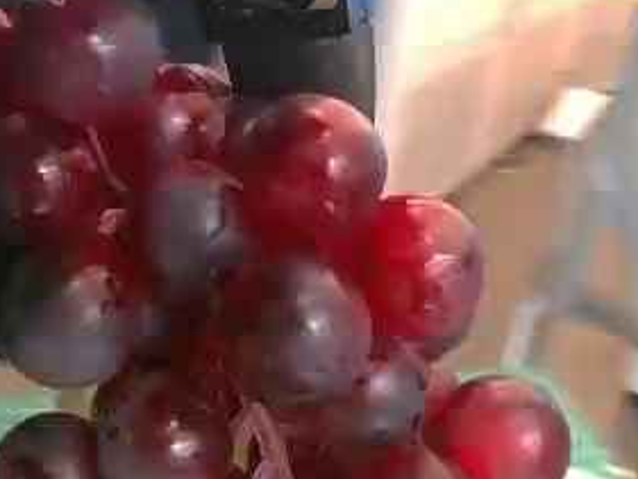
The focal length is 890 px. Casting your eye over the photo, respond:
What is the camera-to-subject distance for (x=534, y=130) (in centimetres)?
282.0

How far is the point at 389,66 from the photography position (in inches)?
69.74

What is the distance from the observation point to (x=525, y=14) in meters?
2.296

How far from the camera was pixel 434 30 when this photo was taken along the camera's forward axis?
6.106 ft

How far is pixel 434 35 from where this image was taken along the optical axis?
187.3 cm

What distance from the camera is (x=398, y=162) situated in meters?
2.021

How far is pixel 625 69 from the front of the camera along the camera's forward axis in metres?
0.983
